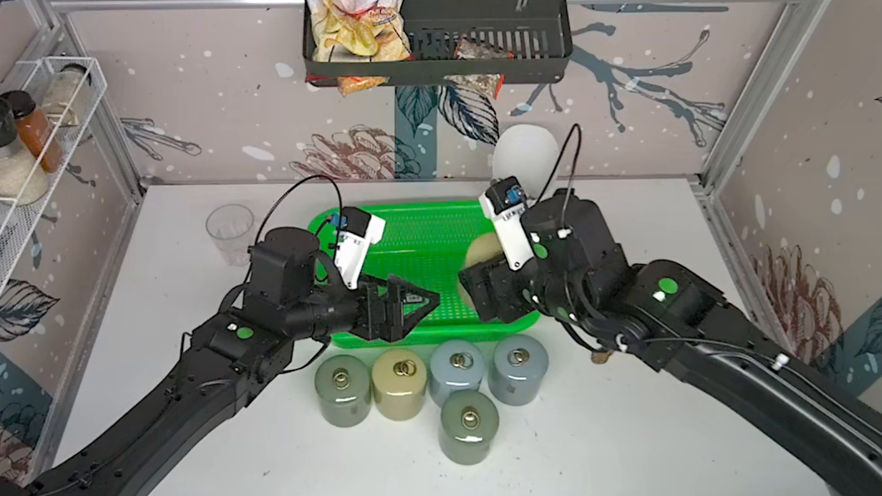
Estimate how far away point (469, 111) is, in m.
1.178
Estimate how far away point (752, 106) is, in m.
1.112
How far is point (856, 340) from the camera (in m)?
0.895
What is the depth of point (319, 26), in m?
0.891
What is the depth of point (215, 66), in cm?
108.7
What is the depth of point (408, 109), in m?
1.170
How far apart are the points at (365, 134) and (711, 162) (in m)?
0.703
